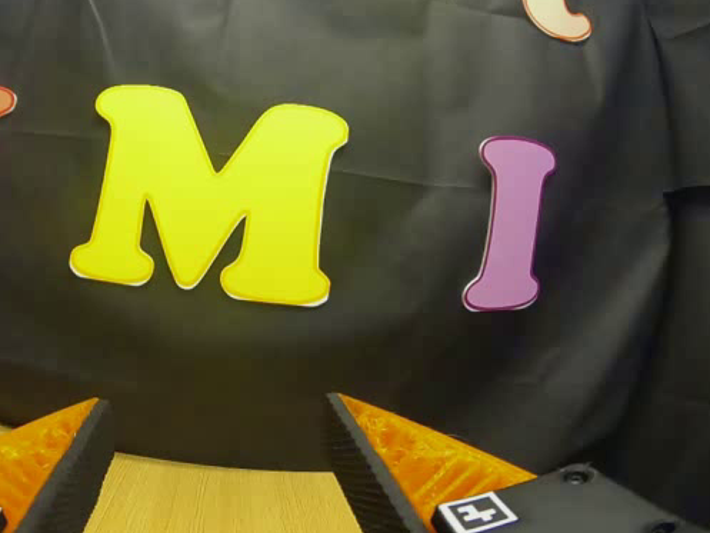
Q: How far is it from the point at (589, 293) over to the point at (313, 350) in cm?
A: 57.9cm.
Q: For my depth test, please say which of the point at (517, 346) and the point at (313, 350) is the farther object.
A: The point at (517, 346).
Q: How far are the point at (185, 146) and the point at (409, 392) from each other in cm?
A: 59.6cm.
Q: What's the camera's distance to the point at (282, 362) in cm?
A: 71.5cm.
